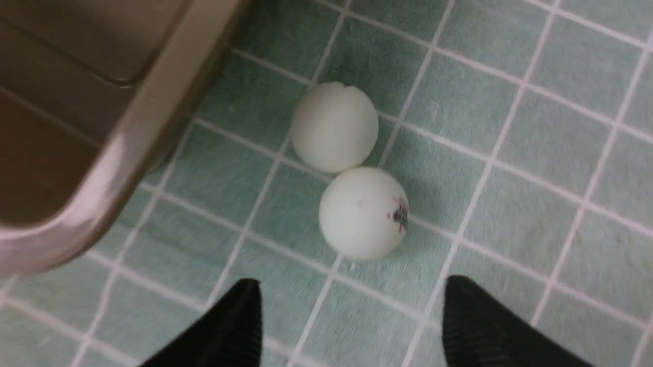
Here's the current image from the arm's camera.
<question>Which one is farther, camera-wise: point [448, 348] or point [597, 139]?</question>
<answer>Point [597, 139].</answer>
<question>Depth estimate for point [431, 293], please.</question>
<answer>0.224 meters.</answer>
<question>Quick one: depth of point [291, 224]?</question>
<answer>0.230 meters.</answer>
